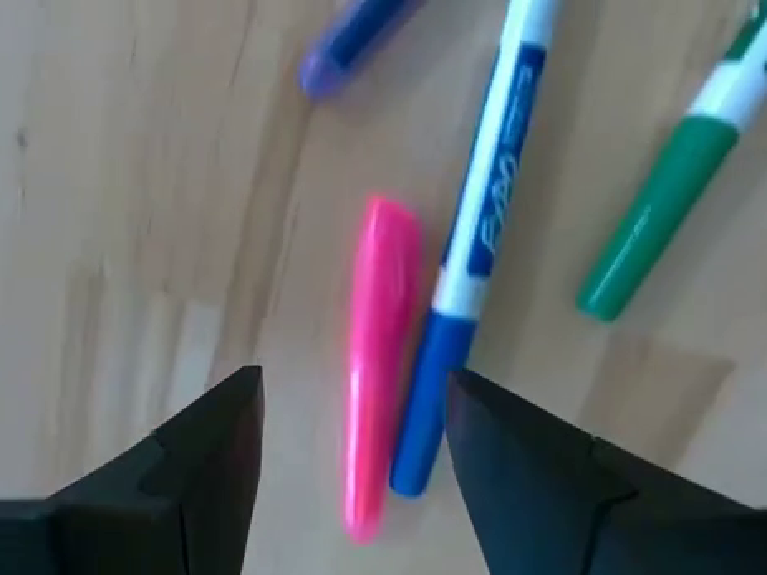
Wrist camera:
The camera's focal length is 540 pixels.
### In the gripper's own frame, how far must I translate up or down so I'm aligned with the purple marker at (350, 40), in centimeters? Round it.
The up/down offset of the purple marker at (350, 40) from the tool axis, in the gripper's frame, is 7 cm up.

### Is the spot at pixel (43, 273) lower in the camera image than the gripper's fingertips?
No.

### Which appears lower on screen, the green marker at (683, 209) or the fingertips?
The fingertips are lower in the 2D image.

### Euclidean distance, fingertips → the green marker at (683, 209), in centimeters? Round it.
About 8 cm straight-line.

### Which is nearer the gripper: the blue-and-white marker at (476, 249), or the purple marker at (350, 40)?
My pick is the blue-and-white marker.

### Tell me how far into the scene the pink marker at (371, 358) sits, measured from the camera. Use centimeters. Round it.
The pink marker at (371, 358) sits about 13 cm away.

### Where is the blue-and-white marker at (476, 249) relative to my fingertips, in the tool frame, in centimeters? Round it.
The fingertips will meet the blue-and-white marker at (476, 249) after a gripper-frame move of 3 cm to the right, 3 cm up and 2 cm forward.

